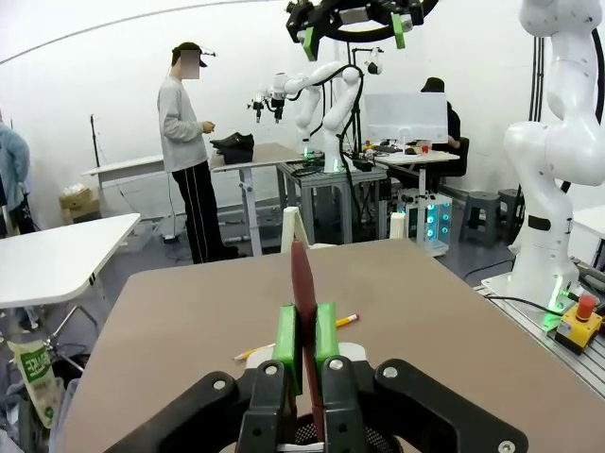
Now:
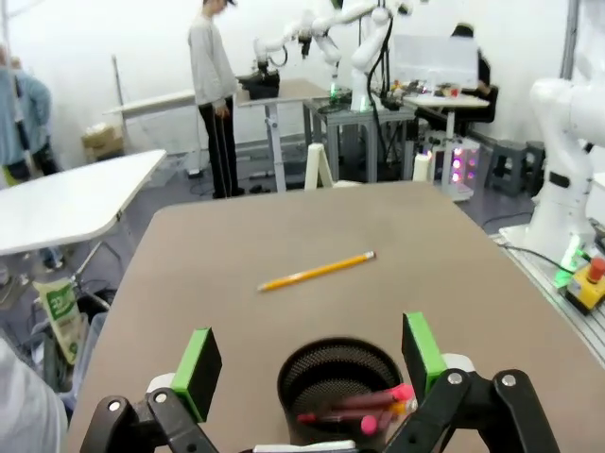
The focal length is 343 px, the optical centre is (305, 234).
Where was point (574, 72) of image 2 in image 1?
[544, 116]
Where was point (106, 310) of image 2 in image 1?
[81, 374]
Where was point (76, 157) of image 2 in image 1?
[53, 217]
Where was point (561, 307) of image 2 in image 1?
[552, 350]
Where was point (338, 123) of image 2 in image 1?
[312, 185]
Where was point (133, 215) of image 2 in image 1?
[109, 281]
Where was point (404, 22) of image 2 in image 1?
[374, 80]
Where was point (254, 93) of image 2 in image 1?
[229, 158]
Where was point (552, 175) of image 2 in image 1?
[531, 218]
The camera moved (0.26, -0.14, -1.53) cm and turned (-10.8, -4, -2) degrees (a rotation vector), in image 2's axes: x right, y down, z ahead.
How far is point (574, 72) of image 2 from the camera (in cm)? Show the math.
Match in image 1: (544, 116)
Lens distortion: too large to triangulate
Depth ≈ 163.1 cm
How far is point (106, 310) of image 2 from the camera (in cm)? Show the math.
Match in image 1: (81, 374)
Lens distortion: too large to triangulate
Depth ≈ 161.4 cm
